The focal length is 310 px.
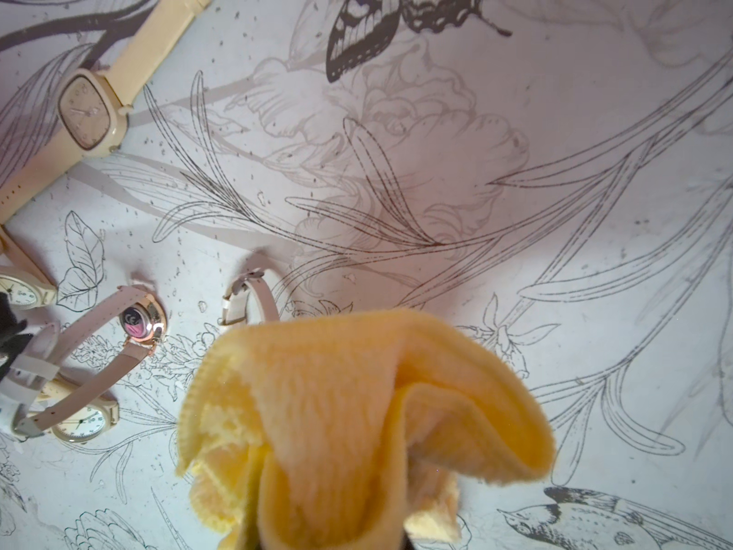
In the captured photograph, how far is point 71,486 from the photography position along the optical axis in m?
0.236

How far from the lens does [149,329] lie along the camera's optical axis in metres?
0.168

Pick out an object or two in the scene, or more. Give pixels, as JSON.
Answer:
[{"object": "yellow cloth", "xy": [356, 404]}]

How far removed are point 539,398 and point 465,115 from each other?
0.391 ft

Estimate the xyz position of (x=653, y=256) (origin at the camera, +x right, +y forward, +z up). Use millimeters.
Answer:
(106, 128, 7)

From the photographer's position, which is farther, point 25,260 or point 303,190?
point 25,260

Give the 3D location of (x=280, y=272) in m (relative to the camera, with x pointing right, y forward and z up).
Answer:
(-0.044, 0.152, 0.002)

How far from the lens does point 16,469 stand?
24.4 centimetres

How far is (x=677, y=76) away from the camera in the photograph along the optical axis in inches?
4.41

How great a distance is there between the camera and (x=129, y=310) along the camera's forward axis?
6.38 inches

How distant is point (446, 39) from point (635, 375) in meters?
0.146

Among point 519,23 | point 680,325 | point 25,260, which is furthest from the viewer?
point 25,260

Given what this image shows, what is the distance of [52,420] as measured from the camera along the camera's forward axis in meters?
0.125

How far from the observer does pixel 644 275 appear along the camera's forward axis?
0.130 m

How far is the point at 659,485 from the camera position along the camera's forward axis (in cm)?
15.4

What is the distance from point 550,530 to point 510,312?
113 millimetres

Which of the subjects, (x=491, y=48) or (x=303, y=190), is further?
(x=303, y=190)

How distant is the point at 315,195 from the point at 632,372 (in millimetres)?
150
